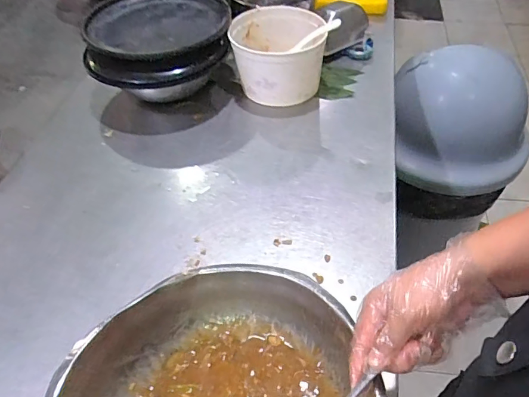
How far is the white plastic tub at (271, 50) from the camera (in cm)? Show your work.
Endpoints: (276, 5), (276, 107)
Real size ≈ 18.4 cm
Size in the image = 107 - 5 = 102 px
Focal length ≈ 430 px
Depth = focal length × real size / size in the image = 430 × 18.4 / 102 = 77.6 cm
